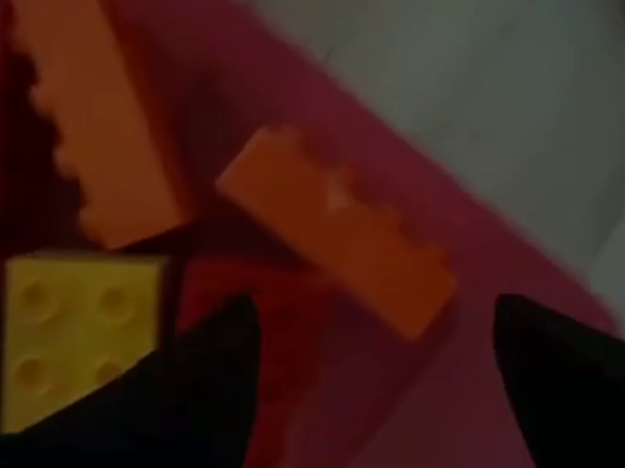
Is the yellow brick at 80,297 at a distance of less than 1.5 in from the tips of the gripper fingers? (yes/no)

No

